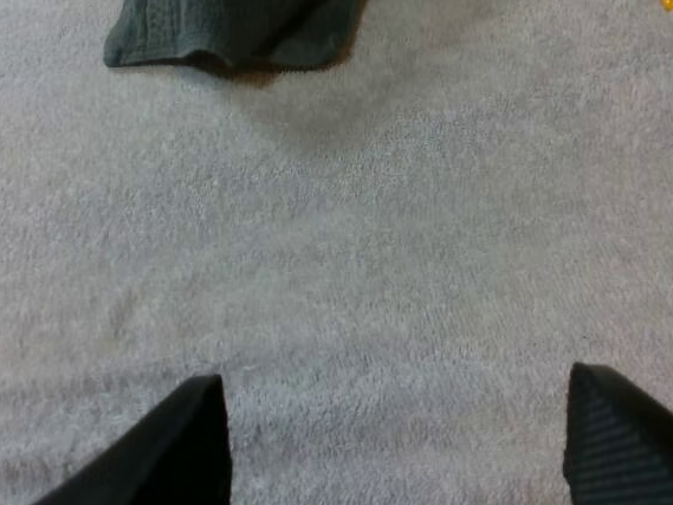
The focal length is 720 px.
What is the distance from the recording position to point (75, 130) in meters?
0.463

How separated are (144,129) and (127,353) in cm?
15.5

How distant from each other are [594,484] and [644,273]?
209 mm

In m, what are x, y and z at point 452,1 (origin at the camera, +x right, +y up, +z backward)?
(0.068, 0.148, -0.425)

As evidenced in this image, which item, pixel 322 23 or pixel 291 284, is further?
pixel 322 23

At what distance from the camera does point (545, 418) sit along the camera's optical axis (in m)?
0.272

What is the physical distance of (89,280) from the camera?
1.258ft

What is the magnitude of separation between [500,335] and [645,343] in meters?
0.055

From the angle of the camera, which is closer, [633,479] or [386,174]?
[633,479]

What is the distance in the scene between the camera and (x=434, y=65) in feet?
1.308

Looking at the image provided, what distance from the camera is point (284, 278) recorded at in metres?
0.346

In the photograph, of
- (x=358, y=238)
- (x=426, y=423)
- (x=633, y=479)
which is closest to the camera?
(x=633, y=479)

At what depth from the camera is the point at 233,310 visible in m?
0.344

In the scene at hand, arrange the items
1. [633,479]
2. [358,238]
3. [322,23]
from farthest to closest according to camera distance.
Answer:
[322,23]
[358,238]
[633,479]

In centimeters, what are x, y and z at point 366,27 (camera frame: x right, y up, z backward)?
(1.8, 13.4, -43.2)

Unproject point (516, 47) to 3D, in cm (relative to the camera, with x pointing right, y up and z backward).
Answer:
(9.7, 11.0, -38.8)

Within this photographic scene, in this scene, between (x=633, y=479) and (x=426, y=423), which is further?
(x=426, y=423)

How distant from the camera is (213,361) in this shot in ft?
1.085

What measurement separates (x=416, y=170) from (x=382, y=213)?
1.16 inches

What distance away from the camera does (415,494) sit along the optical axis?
270 mm

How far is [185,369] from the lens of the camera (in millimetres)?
332

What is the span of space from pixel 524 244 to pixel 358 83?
0.148m
